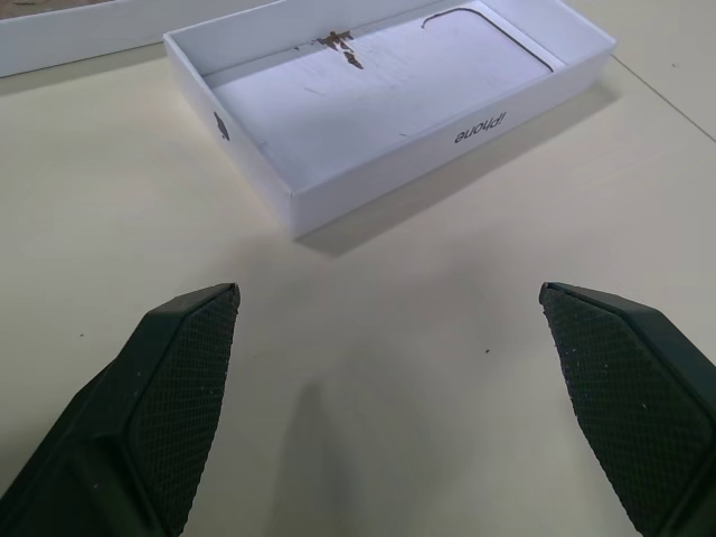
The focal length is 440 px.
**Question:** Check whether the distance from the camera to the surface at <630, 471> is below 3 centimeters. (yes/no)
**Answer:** No

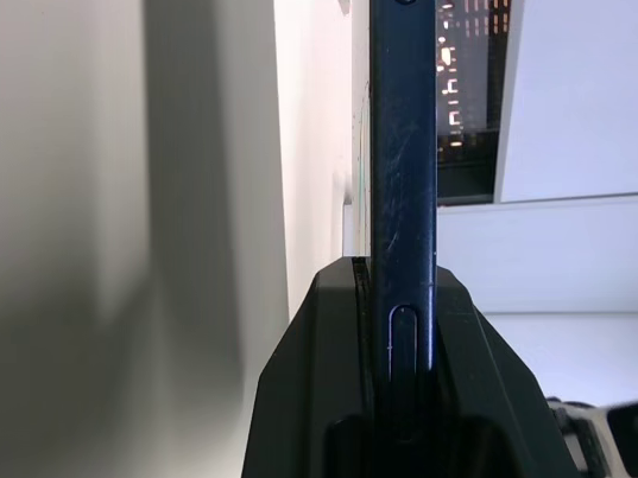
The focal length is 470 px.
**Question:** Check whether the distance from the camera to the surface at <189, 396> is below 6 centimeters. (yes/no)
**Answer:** No

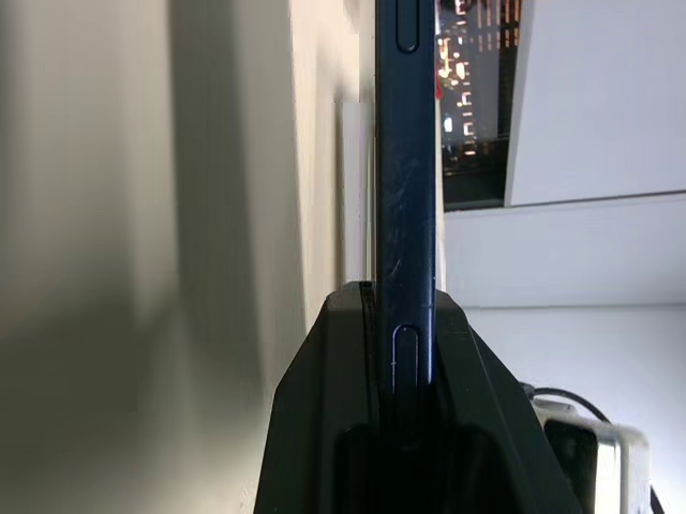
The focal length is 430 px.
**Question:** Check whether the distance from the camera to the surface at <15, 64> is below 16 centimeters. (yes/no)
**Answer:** Yes

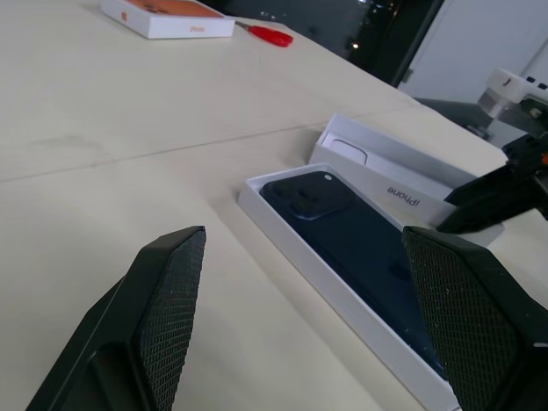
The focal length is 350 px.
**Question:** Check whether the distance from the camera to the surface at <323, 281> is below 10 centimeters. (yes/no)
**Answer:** No

